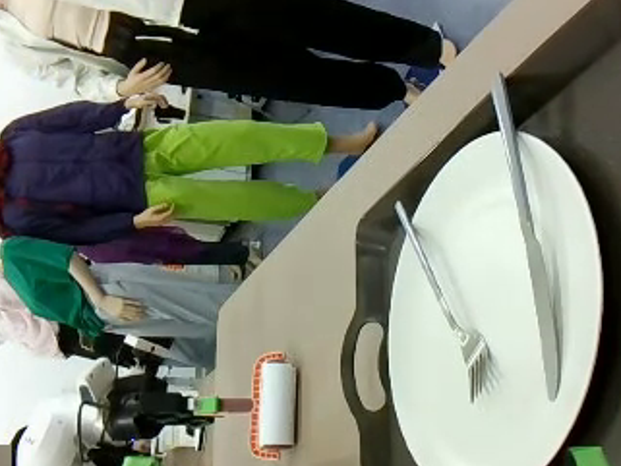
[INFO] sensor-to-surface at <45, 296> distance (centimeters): 249.1
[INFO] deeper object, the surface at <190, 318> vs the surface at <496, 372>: surface at <190, 318>
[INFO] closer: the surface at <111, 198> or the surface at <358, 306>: surface at <358, 306>
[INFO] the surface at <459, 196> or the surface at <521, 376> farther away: surface at <459, 196>
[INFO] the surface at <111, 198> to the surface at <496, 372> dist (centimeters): 228.7
